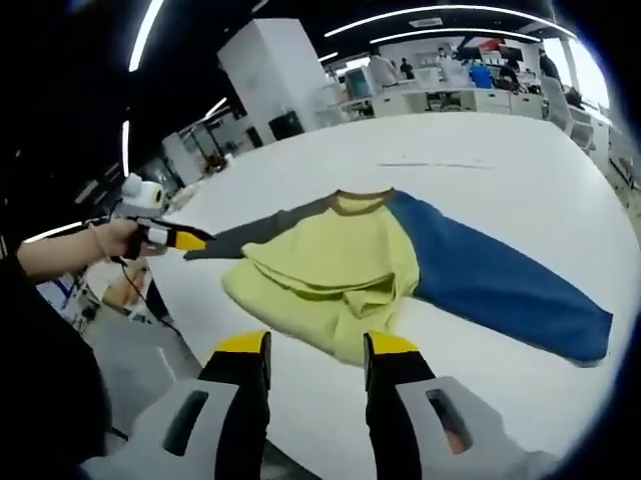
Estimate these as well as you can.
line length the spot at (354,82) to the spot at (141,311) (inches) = 111.5
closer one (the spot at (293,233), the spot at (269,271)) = spot at (269,271)
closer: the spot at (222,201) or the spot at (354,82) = spot at (222,201)
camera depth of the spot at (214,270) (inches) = 16.9
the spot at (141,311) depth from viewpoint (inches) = 33.4
